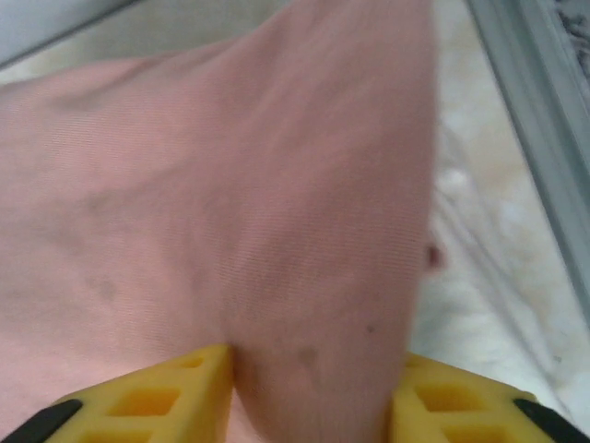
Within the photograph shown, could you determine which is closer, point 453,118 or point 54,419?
point 54,419

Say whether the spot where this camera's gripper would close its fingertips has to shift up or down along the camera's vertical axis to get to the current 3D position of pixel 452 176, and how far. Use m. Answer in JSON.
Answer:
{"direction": "up", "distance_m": 0.059}

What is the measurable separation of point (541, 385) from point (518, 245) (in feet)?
0.232

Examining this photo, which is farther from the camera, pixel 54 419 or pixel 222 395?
pixel 222 395

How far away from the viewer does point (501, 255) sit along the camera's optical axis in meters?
0.183

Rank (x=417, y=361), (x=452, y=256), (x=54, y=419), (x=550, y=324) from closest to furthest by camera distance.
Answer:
(x=54, y=419) < (x=417, y=361) < (x=452, y=256) < (x=550, y=324)

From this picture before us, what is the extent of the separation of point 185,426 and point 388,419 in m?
0.037

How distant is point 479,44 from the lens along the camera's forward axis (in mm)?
196

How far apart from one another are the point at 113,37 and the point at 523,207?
26.4 cm

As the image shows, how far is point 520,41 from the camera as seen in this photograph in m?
0.205

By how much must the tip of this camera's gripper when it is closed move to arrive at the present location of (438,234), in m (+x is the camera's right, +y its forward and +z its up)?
(0.061, 0.063, 0.031)

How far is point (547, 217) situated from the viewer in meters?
0.197

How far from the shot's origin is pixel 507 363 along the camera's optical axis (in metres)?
0.157

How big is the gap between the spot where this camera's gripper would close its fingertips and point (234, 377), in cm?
1.7

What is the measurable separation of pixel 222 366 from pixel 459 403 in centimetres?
5.0

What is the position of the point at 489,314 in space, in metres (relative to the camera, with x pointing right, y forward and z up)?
(0.085, 0.157, -0.039)

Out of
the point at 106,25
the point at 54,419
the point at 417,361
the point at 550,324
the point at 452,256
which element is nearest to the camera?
the point at 54,419

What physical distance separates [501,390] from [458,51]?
7.39 inches

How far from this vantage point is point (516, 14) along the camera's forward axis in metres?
0.205

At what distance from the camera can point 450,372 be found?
7.4 cm

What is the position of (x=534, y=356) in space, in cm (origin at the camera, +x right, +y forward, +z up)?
(10.8, 16.2, -5.9)

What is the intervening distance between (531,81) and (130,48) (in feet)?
0.790

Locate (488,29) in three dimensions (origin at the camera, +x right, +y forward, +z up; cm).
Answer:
(11.0, 20.5, 11.2)

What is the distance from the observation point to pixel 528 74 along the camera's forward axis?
8.04 inches

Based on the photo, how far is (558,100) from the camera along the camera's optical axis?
0.202 meters

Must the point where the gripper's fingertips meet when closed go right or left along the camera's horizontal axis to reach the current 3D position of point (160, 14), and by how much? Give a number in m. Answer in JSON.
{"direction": "left", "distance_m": 0.085}

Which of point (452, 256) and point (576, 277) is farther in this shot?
point (576, 277)
